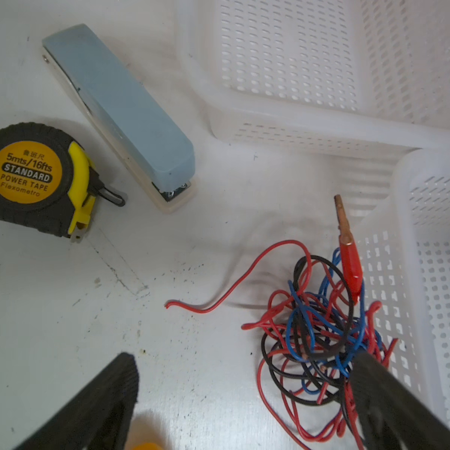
Q1. Moving the center of a region of interest from the stapler over to the tape measure, is the horizontal move to the right or left?
A1. Left

Q2. Does the stapler appear somewhere other than right of the photo's centre?
A2. Yes

Q3. Should someone push the tape measure leftward, as the camera sees it, to bring it within the gripper's reach?
A3. No

